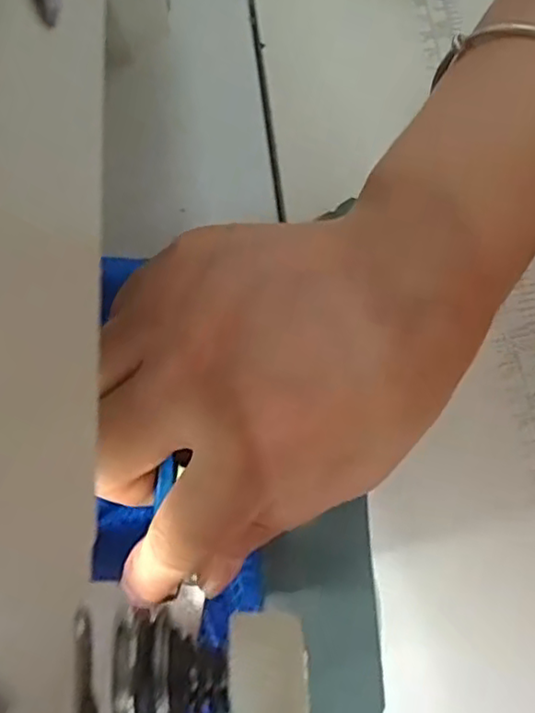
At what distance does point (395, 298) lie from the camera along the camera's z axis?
0.161 meters

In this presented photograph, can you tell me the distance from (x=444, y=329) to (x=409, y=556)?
0.103 metres

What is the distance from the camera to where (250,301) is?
0.525 feet

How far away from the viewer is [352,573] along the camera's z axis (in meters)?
0.231

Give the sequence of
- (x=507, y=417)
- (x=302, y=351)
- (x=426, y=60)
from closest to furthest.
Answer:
(x=302, y=351) < (x=507, y=417) < (x=426, y=60)

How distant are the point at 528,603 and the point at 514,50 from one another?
18.5cm

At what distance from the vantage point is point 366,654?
0.749ft

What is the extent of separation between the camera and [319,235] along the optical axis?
17.7cm

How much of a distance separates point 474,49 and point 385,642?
19.9cm

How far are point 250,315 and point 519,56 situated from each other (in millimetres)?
123

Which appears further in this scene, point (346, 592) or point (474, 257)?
point (346, 592)

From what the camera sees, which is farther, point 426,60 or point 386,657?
point 426,60

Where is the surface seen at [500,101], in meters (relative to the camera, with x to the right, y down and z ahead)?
(0.073, -0.079, 0.194)

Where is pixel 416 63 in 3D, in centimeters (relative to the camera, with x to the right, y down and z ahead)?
(7.0, -13.8, 29.3)

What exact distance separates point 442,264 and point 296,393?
0.176 ft

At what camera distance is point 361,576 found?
9.12 inches

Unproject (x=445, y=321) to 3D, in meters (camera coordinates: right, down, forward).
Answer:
(0.045, -0.009, 0.163)

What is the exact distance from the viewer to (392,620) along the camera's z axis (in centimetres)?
23.0

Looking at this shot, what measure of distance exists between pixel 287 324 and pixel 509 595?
14.0 centimetres

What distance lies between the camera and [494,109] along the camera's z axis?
19.4 centimetres

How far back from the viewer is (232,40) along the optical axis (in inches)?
11.66

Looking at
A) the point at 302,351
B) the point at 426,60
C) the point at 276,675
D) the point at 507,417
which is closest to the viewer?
the point at 302,351
